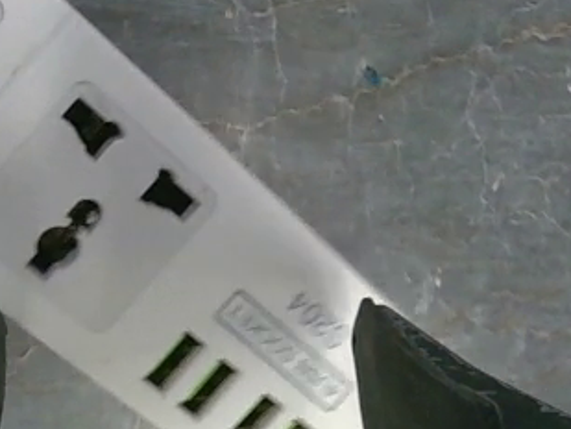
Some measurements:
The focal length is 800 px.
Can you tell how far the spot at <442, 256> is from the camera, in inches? approximately 7.9 inches
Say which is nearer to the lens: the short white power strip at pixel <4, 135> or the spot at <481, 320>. the short white power strip at pixel <4, 135>
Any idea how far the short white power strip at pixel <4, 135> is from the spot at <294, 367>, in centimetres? approximately 7.2 centimetres
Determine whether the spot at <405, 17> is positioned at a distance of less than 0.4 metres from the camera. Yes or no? yes
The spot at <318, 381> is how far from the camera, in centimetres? approximately 16.3 centimetres
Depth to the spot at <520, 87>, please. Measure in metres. approximately 0.198 metres
